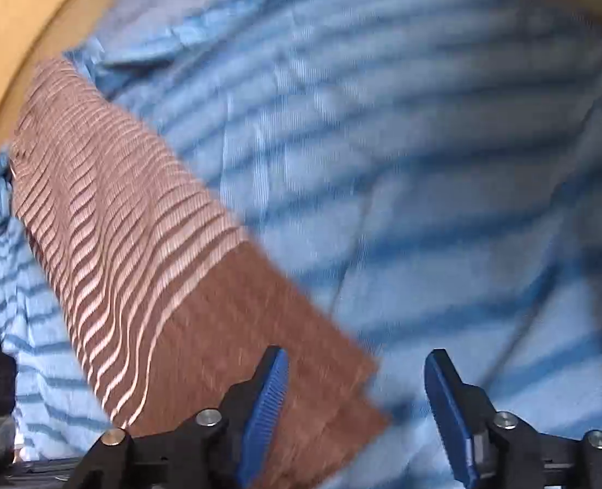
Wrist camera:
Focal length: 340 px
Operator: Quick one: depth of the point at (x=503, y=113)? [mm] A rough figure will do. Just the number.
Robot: 146
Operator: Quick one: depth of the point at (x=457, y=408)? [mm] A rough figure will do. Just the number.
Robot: 78
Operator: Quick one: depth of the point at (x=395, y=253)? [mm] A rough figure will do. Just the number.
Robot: 161
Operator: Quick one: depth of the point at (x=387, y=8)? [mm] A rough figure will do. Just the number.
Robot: 187
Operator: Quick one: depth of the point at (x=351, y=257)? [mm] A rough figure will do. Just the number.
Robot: 169
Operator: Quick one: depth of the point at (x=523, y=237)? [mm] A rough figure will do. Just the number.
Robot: 135
